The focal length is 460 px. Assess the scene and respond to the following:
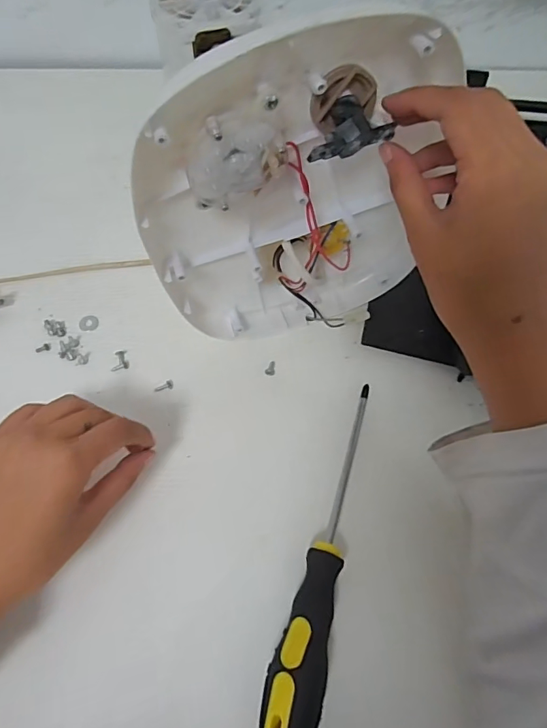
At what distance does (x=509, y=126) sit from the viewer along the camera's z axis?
20.6 cm

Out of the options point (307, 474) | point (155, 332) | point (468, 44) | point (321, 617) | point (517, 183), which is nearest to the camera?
point (517, 183)

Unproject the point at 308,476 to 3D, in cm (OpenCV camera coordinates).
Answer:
(2.3, 7.6, 32.9)

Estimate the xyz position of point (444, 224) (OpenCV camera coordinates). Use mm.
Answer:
(80, -66, 223)

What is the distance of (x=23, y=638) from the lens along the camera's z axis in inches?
10.84

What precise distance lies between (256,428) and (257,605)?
11.2 cm

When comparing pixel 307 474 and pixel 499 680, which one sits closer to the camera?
pixel 499 680

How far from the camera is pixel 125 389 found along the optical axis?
13.95 inches

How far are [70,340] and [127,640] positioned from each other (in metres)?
0.22

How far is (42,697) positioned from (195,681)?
0.09 meters

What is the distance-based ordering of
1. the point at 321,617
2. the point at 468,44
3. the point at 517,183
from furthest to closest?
the point at 468,44
the point at 321,617
the point at 517,183

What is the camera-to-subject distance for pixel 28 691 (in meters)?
0.27

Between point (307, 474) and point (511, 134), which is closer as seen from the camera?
point (511, 134)

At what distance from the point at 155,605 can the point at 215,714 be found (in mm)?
68

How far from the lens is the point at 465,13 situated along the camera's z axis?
1.806ft

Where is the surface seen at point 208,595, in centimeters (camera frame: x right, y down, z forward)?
(-4.3, 14.7, 30.7)

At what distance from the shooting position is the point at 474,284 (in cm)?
22.3

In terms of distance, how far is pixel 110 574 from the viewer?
303 millimetres

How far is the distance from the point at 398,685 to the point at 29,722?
0.690ft

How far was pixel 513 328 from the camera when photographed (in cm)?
22.4

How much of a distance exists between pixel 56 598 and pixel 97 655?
1.64 inches

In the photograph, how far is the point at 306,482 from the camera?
12.90 inches

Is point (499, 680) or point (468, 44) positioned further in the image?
point (468, 44)
